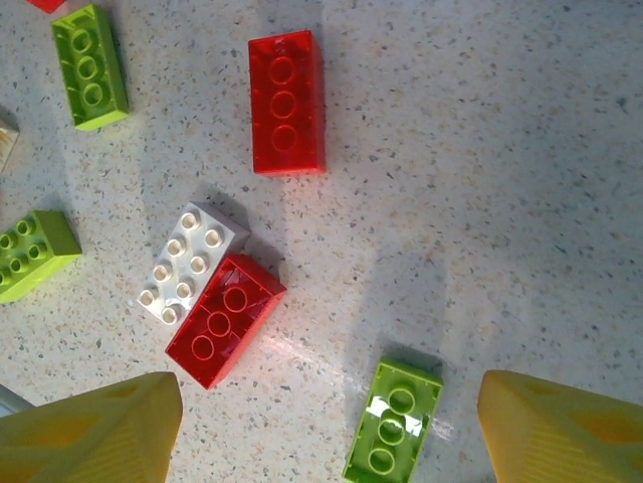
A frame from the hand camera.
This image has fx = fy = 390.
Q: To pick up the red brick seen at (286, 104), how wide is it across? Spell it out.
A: Four centimetres
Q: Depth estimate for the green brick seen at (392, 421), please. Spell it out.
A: Nineteen centimetres
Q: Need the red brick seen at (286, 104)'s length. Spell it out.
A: Seven centimetres
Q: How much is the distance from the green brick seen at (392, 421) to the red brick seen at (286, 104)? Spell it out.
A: Sixteen centimetres
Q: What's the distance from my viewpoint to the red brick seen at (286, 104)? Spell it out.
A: Nineteen centimetres
